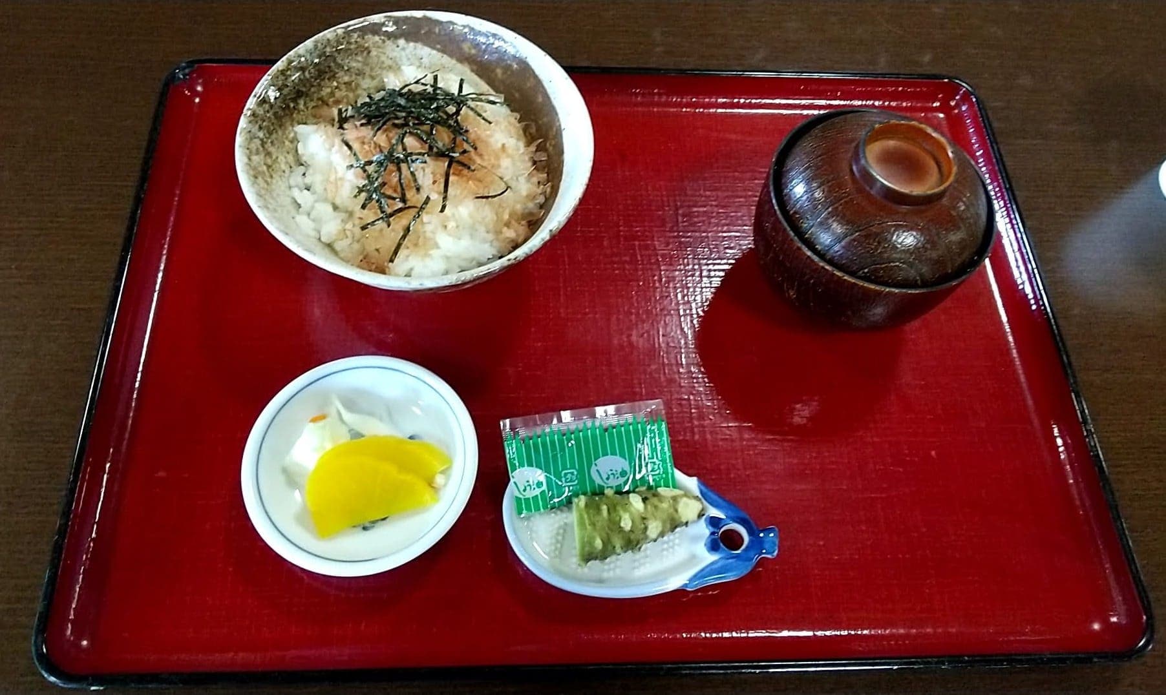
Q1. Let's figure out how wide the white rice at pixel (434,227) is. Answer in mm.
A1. 113 millimetres

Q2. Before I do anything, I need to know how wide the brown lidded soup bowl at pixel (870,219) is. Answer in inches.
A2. 3.8 inches

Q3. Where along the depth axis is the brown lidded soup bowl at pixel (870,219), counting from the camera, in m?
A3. 0.362 metres

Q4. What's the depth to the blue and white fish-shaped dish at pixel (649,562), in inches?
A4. 14.6 inches

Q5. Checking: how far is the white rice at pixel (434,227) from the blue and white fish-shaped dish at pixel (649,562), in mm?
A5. 172 millimetres

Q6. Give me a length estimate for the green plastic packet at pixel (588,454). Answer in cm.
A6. 6.8 centimetres

